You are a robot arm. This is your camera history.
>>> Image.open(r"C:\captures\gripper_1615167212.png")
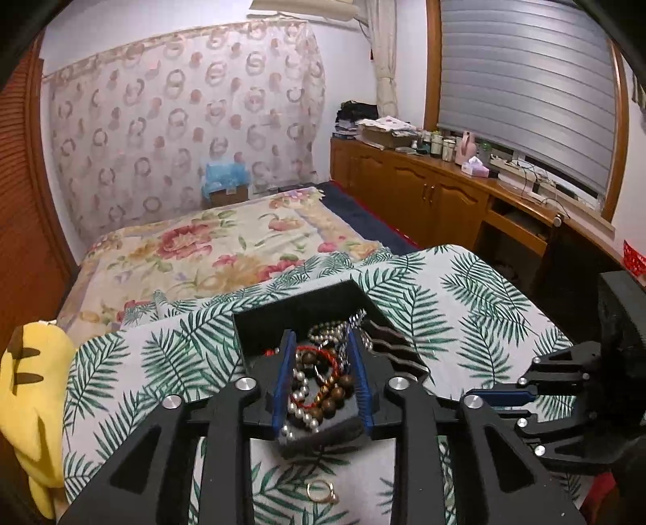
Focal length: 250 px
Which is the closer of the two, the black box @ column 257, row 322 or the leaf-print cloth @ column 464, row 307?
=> The black box.
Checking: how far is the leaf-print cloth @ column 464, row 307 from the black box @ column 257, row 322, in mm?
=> Roughly 267 mm.
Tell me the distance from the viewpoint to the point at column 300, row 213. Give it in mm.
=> Roughly 1187 mm.
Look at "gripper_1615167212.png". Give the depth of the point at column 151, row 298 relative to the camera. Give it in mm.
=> Roughly 675 mm.
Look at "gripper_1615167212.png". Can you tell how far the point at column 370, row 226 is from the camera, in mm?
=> Roughly 1089 mm.
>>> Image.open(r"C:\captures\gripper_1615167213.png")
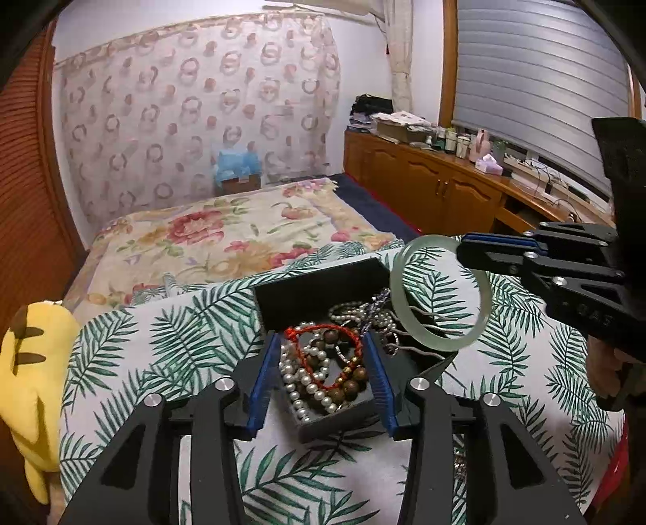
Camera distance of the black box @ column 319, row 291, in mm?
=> Roughly 237 mm.
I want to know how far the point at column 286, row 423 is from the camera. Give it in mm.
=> Roughly 171 mm.
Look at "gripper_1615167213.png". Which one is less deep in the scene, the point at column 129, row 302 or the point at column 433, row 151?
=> The point at column 129, row 302.
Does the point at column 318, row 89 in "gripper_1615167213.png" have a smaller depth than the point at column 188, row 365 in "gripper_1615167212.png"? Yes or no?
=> No.
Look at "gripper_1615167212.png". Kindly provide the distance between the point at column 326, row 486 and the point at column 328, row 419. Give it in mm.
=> Roughly 62 mm.
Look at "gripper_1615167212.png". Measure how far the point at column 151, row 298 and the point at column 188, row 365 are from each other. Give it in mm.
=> Roughly 615 mm.
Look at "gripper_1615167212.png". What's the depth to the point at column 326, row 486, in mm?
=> Roughly 143 mm.
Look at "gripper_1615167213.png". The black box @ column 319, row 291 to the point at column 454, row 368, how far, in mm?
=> Roughly 157 mm.
